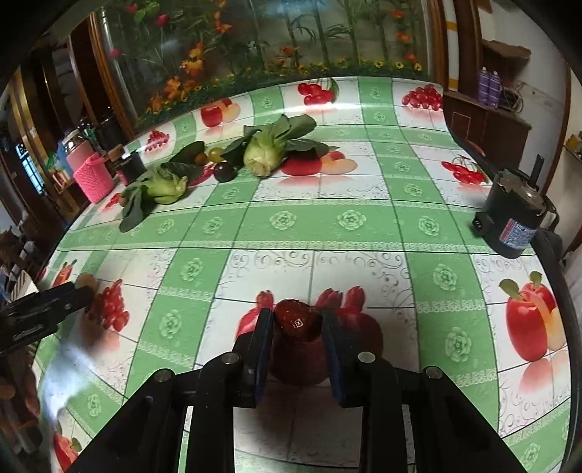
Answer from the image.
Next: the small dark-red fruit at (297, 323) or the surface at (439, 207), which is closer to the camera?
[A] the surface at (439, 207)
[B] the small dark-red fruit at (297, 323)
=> B
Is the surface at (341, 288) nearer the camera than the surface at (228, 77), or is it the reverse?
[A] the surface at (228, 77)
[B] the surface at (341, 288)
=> B
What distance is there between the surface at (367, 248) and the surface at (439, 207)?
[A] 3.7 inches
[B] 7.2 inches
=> A
